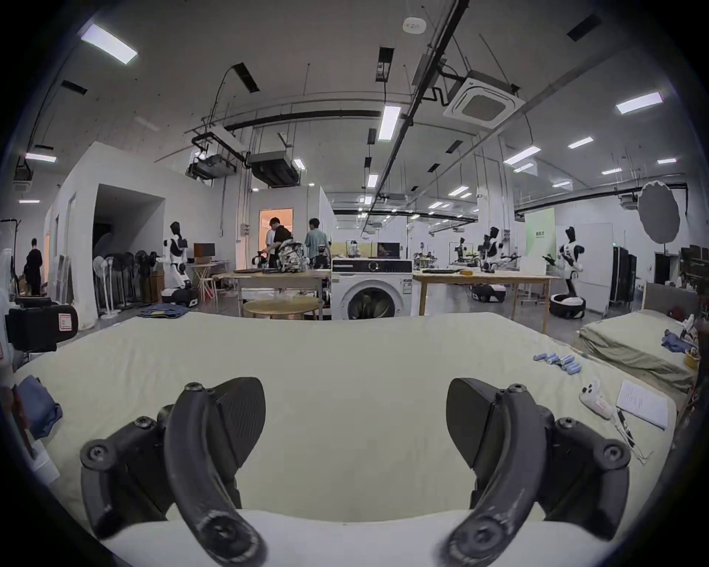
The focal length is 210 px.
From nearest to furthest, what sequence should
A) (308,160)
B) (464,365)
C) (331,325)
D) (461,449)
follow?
(461,449), (464,365), (331,325), (308,160)

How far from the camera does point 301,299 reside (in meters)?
2.078

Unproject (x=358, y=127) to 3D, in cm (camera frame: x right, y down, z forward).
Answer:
(13.0, -515.3, 572.2)

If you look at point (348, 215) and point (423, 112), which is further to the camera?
point (348, 215)

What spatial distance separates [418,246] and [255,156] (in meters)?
6.421

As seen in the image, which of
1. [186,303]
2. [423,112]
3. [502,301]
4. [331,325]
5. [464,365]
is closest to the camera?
[464,365]

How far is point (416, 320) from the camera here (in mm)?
951

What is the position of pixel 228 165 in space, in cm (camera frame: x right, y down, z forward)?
(-352.2, -330.8, 459.8)

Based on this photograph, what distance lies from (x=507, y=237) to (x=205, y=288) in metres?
8.229

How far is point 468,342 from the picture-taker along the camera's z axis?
2.212 feet

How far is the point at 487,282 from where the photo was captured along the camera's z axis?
1.506 meters

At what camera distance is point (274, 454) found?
24.9cm

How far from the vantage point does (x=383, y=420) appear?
34.5cm

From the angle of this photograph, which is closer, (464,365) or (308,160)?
(464,365)

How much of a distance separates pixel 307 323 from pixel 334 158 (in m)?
8.859

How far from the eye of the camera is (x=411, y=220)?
7906mm

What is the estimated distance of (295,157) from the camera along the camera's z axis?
7.258 meters

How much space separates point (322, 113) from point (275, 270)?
3526 millimetres

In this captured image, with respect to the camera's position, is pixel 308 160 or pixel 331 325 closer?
pixel 331 325

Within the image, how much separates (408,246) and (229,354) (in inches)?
314.87

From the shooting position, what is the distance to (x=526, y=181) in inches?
249.68

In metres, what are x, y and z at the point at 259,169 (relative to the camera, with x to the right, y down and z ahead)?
(-2.535, -3.039, 4.684)

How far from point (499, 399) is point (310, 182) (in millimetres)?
9722
